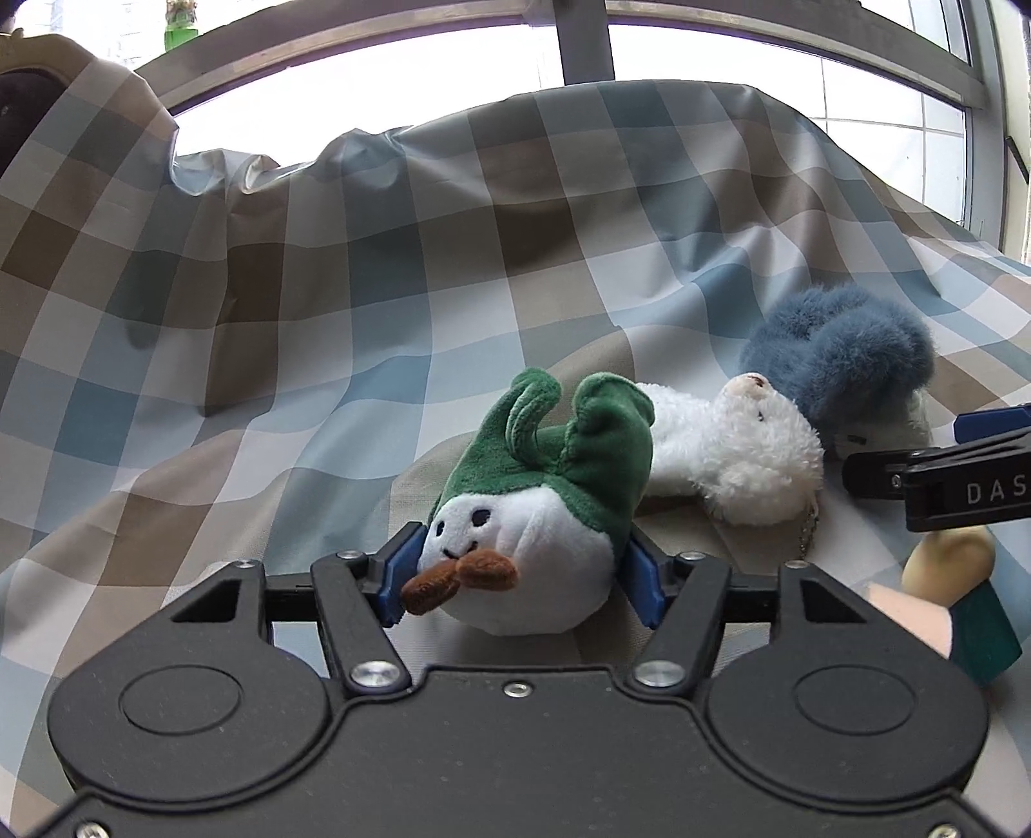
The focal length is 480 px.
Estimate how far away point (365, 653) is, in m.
0.063
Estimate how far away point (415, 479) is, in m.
0.202
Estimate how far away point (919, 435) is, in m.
0.160
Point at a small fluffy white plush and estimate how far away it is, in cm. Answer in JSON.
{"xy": [746, 452], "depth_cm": 14.4}
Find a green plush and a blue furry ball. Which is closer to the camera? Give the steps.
Green plush: at (531, 516), depth ≈ 10.9 cm
Blue furry ball: at (846, 353), depth ≈ 15.5 cm
Comparison: 10.9 < 15.5
Answer: green plush
